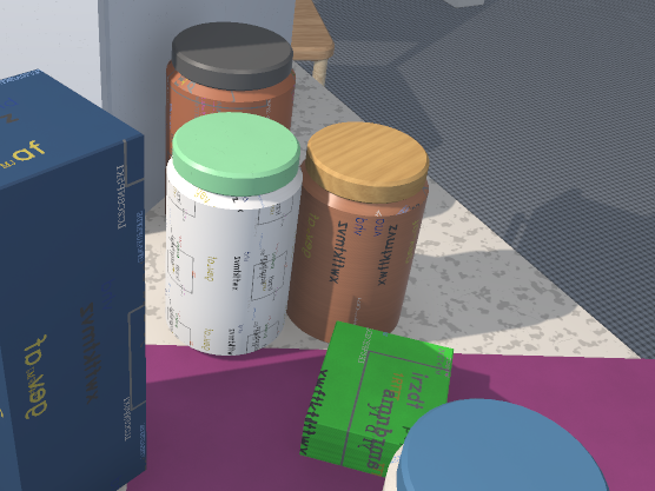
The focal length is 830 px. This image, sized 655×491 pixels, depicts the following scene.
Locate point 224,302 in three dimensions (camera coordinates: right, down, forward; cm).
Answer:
(-6.0, 3.3, 48.7)

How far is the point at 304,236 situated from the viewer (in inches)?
19.82

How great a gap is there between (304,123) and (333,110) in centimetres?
4.3

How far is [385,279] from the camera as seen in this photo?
0.508m

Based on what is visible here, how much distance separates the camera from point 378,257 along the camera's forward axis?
0.494 metres

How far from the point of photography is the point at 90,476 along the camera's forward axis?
1.336 ft

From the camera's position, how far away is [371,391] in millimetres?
472

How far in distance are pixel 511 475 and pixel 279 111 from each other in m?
0.309

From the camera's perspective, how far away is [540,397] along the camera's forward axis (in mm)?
528

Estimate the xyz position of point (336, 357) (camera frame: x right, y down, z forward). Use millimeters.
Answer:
(5, 65, 491)

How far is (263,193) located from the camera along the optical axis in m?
0.452

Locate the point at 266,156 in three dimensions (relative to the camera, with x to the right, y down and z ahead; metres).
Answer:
(-0.034, -0.049, 0.458)

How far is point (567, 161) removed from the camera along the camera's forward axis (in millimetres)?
2397

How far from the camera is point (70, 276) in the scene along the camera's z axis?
32.9 cm
